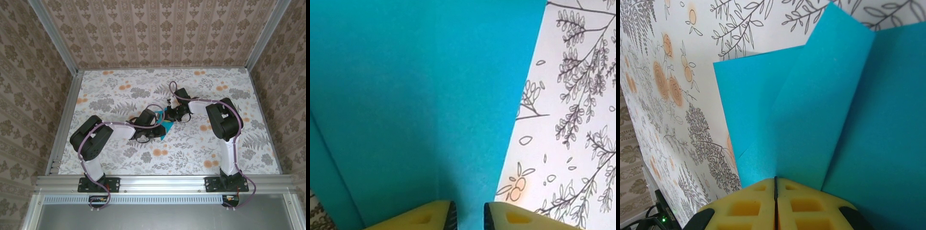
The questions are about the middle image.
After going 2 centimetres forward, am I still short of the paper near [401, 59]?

No

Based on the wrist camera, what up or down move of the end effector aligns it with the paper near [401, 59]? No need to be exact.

Up 4 centimetres

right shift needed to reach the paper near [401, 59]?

No

